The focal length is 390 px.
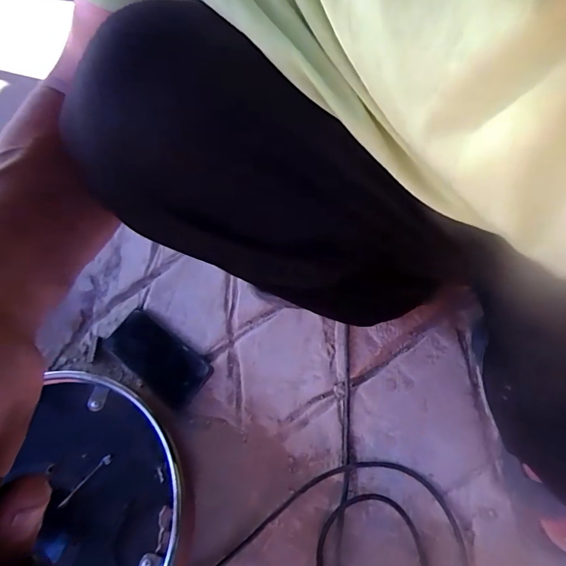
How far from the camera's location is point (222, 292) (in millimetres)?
614

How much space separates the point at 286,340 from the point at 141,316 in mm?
232

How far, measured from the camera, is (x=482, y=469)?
49.5 centimetres

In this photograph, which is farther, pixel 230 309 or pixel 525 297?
pixel 230 309

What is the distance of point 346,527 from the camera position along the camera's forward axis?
483 mm

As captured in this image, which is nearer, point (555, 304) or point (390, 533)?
point (555, 304)

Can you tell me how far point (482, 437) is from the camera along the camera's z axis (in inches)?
20.04

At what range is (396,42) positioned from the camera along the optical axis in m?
0.170

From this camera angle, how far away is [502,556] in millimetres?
454

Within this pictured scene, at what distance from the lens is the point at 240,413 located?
1.794 feet

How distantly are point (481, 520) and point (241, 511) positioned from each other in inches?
11.47

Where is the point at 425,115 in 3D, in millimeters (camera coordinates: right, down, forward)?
(66, -78, 182)

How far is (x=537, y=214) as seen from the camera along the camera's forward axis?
0.178 metres

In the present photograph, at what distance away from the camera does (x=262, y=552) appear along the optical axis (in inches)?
18.61

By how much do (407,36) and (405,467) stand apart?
0.498m

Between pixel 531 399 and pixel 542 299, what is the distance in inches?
4.78

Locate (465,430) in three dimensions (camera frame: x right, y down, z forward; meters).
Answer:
(0.240, 0.193, 0.515)

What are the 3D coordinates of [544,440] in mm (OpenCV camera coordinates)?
(264, 160, 396)

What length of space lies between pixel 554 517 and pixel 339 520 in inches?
9.50

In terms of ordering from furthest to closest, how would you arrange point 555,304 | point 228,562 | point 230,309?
point 230,309 > point 228,562 > point 555,304

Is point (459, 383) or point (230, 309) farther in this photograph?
point (230, 309)

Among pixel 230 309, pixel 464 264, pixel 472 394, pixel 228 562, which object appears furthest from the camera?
pixel 230 309

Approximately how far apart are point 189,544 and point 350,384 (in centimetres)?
27.8
